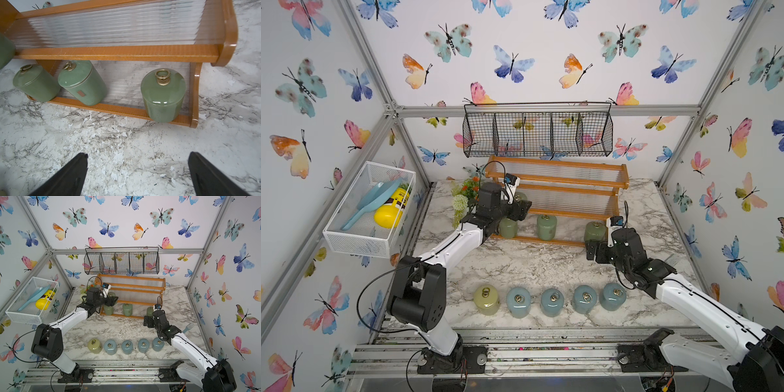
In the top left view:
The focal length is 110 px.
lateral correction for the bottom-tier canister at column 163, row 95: Right
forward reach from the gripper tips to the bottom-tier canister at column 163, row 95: 0.094 m
